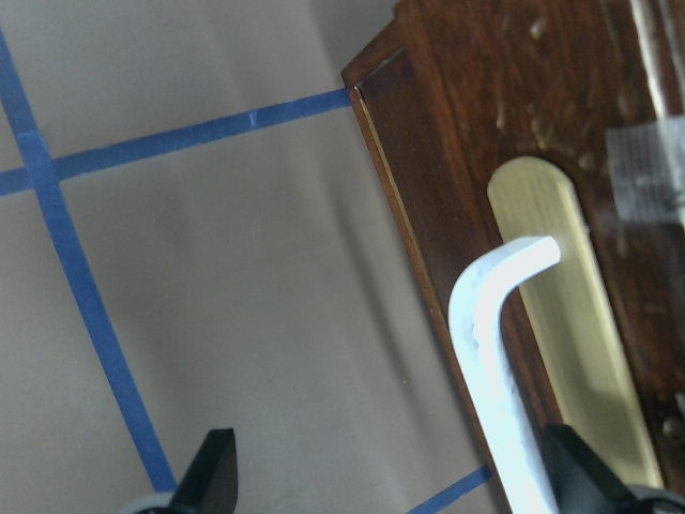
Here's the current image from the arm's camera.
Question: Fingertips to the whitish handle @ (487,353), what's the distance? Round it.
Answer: My estimate: 5 centimetres.

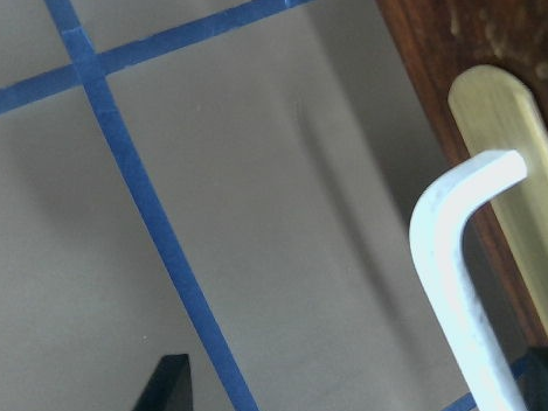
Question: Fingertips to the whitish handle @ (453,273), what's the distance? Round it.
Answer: My estimate: 4 centimetres.

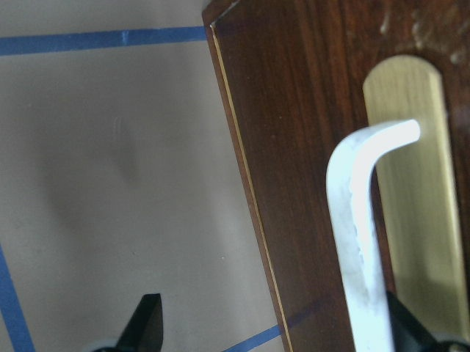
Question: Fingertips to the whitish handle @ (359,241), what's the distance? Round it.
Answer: My estimate: 7 centimetres.

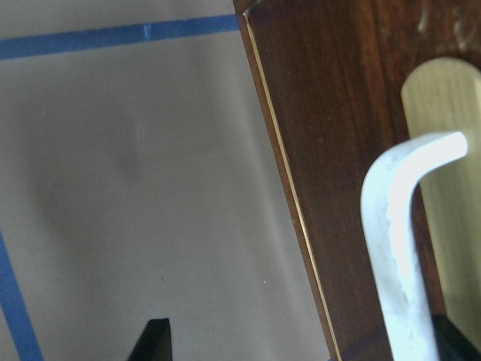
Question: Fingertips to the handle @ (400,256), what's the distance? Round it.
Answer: My estimate: 6 centimetres.

